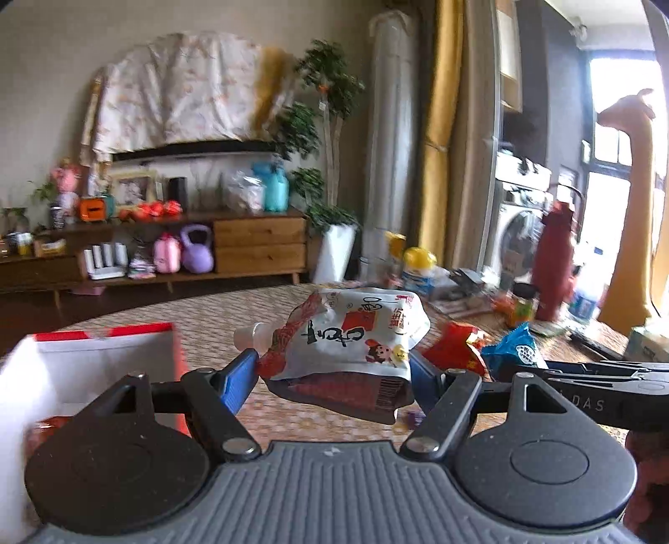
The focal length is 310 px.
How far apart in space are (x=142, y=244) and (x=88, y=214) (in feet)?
1.293

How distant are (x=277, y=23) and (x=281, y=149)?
870 mm

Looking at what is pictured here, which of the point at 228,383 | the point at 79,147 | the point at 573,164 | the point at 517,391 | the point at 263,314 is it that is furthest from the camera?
the point at 573,164

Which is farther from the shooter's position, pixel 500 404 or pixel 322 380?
pixel 322 380

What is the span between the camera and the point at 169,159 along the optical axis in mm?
1622

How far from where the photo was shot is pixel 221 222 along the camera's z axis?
154.7 cm

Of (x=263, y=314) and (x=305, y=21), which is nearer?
(x=263, y=314)

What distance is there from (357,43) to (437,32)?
55.7cm

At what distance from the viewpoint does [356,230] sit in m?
1.855

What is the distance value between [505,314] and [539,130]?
206.1 centimetres

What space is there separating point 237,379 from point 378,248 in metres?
1.790

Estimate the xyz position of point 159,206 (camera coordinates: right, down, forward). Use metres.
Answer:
(-0.971, -0.403, 1.546)

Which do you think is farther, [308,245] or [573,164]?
[573,164]

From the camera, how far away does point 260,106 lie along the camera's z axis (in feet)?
5.242

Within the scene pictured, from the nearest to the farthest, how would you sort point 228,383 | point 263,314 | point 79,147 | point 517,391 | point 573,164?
1. point 517,391
2. point 228,383
3. point 263,314
4. point 79,147
5. point 573,164

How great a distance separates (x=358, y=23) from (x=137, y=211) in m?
1.776

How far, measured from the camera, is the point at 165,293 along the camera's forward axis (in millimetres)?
1649

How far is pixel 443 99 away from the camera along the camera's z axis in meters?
1.441

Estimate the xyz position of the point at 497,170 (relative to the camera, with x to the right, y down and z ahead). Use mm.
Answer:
(900, -586, 1467)

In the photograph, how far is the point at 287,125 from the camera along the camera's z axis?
1.538 m

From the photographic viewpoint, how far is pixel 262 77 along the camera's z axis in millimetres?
1529

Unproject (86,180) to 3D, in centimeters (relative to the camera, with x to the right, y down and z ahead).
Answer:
(-145.2, -57.6, 136.4)

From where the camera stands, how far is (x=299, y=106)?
5.107 ft
